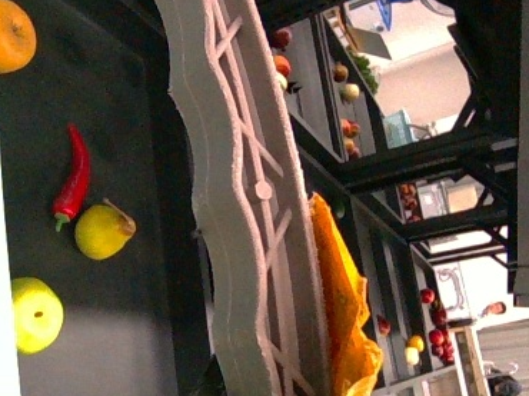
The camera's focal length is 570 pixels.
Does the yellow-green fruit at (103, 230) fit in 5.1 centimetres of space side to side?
No
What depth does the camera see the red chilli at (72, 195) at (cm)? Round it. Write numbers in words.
Seventy-two centimetres
